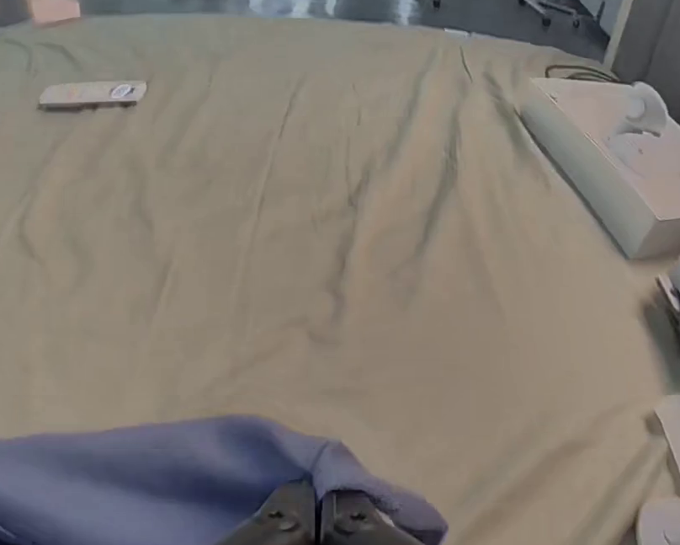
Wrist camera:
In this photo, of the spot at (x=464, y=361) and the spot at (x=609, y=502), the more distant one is the spot at (x=464, y=361).
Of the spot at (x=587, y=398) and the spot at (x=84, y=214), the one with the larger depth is the spot at (x=84, y=214).
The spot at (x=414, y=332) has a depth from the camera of 37 centimeters.
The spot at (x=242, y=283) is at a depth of 39 centimeters.
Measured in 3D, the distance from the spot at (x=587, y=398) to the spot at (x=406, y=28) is 78 centimeters.
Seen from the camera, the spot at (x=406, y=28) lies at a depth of 87 centimeters.
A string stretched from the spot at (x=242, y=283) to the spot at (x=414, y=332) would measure 15 centimeters.
